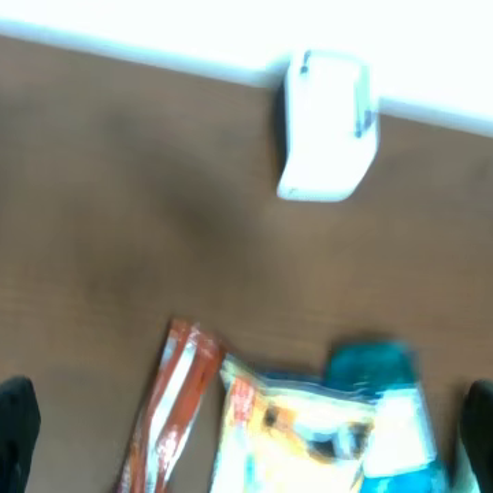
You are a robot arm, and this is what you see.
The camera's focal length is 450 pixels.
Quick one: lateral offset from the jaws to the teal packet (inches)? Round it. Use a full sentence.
The horizontal offset in the image from the tool tip to the teal packet is 4 in right.

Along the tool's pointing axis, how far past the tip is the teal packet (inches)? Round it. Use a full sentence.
The approach-axis offset between the TCP and the teal packet is 9 in.

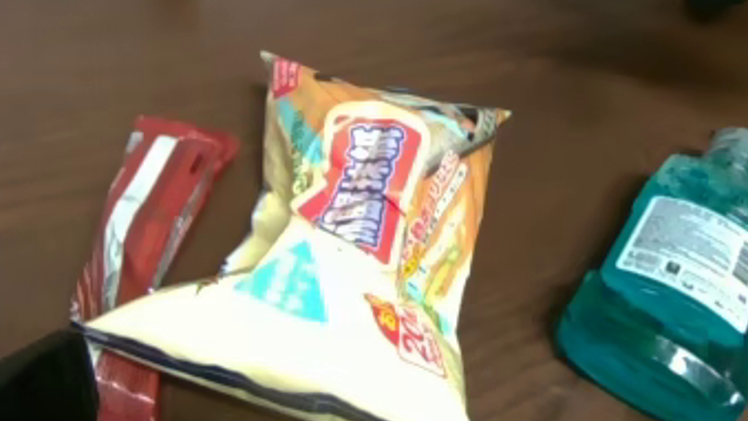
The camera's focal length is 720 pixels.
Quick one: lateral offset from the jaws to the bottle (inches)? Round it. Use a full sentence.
The horizontal offset in the image from the tool tip to the bottle is 3 in right.

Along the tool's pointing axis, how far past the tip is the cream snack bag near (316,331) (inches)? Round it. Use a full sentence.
The approach-axis offset between the TCP and the cream snack bag is 4 in.

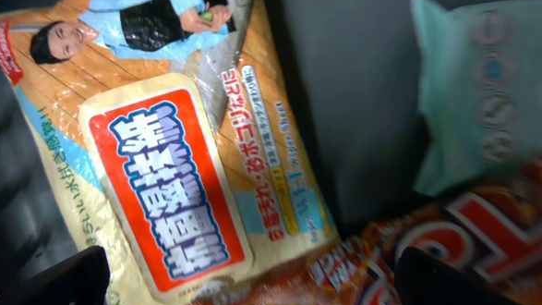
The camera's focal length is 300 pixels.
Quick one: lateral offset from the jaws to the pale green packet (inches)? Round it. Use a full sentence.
The horizontal offset in the image from the tool tip to the pale green packet is 4 in right.

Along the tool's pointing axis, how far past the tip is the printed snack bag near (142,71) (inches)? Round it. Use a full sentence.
The approach-axis offset between the TCP and the printed snack bag near (142,71) is 2 in.

